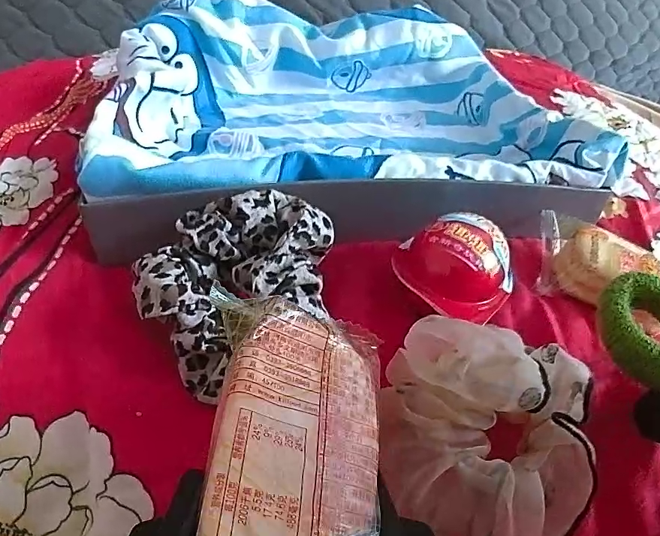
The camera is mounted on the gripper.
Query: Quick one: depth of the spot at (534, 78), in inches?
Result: I'd estimate 19.2 in.
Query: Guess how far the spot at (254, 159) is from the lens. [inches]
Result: 8.5 in or so.
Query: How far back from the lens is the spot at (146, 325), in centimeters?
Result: Maybe 19.1 cm.
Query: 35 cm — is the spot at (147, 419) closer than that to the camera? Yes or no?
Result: Yes
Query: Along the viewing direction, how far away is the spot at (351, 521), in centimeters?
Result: Approximately 8.4 cm.
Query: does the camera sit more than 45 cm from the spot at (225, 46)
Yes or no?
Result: No
